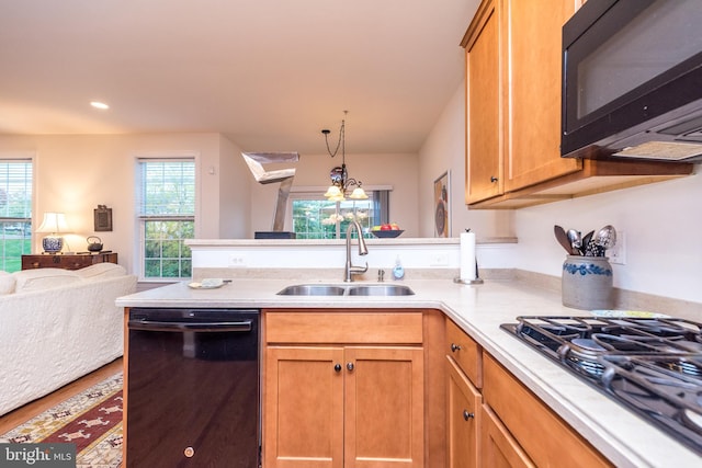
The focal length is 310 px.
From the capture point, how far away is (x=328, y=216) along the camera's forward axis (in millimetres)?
5750

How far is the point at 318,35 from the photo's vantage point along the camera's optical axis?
2316 mm

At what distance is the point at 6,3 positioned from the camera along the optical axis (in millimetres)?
2029

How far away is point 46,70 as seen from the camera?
2.85m

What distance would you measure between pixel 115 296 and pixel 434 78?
141 inches

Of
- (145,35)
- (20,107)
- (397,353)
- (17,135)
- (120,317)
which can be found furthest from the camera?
(17,135)

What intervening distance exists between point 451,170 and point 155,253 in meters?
4.32

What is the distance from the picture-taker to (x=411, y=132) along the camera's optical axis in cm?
446

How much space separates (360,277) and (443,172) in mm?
2170

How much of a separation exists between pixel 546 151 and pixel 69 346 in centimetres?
334

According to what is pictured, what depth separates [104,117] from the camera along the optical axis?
12.9 feet

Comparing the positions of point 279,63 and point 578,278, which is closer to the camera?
point 578,278

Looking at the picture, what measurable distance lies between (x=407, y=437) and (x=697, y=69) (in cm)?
147

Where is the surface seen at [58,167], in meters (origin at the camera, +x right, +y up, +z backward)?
(-4.27, 0.98, -4.57)

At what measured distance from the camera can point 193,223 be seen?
15.3 feet

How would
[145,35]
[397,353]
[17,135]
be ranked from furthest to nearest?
[17,135] > [145,35] > [397,353]

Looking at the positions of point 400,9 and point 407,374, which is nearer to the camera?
point 407,374

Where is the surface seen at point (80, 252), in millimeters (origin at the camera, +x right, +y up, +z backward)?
(-3888, -268, -4492)

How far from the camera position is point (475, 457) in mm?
980

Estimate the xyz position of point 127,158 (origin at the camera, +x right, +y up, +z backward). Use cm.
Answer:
(-326, 111, -457)

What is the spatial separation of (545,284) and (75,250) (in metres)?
5.76

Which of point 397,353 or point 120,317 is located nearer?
point 397,353

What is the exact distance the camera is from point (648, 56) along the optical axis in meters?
0.66
